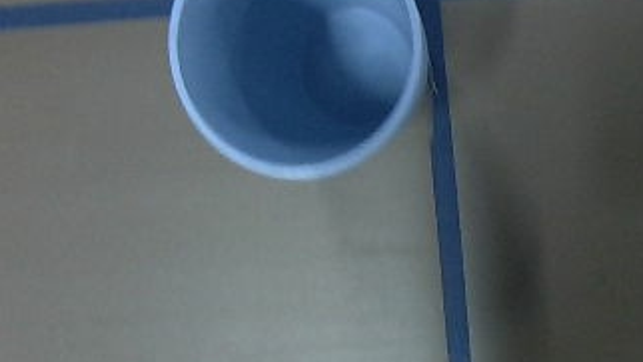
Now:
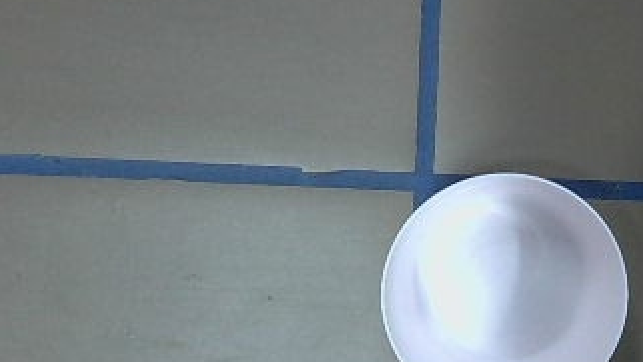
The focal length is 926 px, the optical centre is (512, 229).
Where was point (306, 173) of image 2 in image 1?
out of view
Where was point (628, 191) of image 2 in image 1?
out of view
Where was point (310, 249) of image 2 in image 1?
out of view
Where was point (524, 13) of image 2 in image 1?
[573, 345]
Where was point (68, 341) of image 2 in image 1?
out of view
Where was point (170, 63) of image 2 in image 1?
out of view
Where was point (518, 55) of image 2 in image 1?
out of view
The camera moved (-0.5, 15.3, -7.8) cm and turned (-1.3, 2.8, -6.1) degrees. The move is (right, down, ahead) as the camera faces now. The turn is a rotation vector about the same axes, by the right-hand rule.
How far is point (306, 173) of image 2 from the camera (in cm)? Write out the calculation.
Match in image 1: out of view, so can't triangulate
Depth: about 48.2 cm
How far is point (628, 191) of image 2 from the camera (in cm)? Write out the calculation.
Match in image 1: out of view, so can't triangulate
Depth: about 48.7 cm
